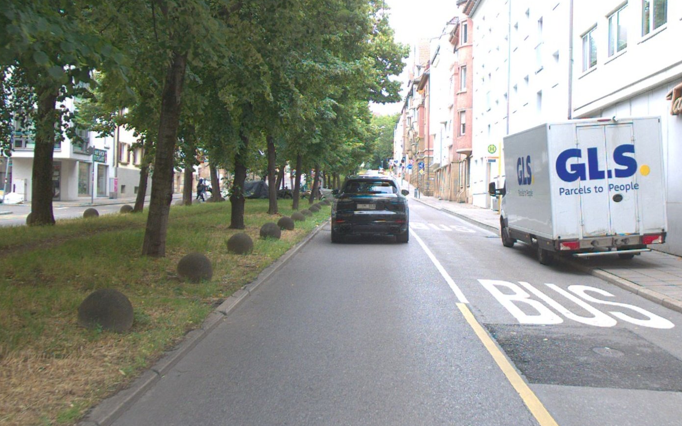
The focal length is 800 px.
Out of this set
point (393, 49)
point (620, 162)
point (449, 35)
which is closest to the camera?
point (620, 162)

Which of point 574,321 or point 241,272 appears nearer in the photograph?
point 574,321

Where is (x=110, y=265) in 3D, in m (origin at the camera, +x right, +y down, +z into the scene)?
(-3.18, 0.68, 11.25)

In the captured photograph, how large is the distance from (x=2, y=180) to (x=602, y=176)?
4704 cm

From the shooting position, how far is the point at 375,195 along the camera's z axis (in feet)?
62.5

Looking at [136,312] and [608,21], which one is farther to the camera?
[608,21]

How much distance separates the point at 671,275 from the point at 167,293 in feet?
28.5

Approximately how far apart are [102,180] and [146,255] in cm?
4634

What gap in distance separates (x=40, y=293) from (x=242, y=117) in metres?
11.0

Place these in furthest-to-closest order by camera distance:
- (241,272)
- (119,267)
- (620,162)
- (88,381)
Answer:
1. (620,162)
2. (241,272)
3. (119,267)
4. (88,381)

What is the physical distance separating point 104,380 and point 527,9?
32.9 metres

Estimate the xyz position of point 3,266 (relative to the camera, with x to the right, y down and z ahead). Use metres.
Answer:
(-4.49, 0.67, 10.96)

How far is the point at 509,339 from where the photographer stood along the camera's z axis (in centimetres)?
826

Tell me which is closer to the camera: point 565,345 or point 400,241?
point 565,345

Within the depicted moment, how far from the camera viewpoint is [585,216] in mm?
14718

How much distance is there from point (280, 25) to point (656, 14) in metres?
10.4

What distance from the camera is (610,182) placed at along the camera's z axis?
14.7 meters

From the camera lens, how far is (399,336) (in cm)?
831

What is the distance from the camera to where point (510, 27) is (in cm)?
3934

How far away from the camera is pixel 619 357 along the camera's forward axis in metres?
7.44

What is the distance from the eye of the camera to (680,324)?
31.0 feet

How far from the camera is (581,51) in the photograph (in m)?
24.6

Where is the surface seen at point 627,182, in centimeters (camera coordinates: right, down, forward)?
(539, -54, 1468)
